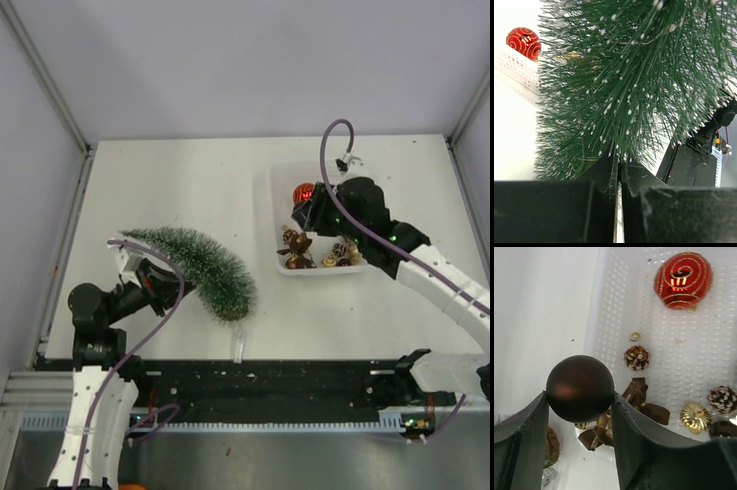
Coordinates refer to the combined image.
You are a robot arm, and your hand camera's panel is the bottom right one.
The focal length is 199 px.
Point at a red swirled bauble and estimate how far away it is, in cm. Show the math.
Pixel: (683, 280)
Opposite edges: (664, 261), (702, 299)
Apparent size = sqrt((702 - 664)**2 + (299 - 261)**2) = 54 px
Actual size ~ 7.5 cm
Distance from the camera = focal length * actual size / apparent size = 199 * 7.5 / 54 = 27.6 cm
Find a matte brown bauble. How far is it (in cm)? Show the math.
Pixel: (579, 387)
Opposite edges: (545, 389), (614, 389)
Apparent size = 614 - 545 = 69 px
Actual size ~ 4.6 cm
Distance from the camera = focal length * actual size / apparent size = 199 * 4.6 / 69 = 13.3 cm
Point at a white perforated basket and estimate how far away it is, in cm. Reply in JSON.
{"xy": [612, 322], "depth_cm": 31.3}
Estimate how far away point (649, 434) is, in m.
0.075
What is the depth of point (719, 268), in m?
0.308
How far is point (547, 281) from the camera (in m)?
0.473
